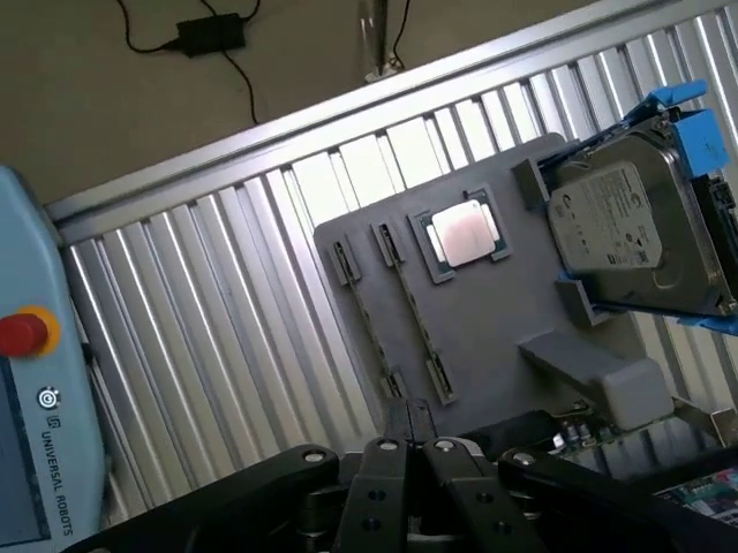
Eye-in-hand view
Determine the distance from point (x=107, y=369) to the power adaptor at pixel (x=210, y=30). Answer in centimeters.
109.0 cm.
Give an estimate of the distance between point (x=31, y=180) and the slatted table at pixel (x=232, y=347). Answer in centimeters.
120.0 cm.
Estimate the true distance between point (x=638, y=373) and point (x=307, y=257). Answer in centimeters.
23.6 cm.
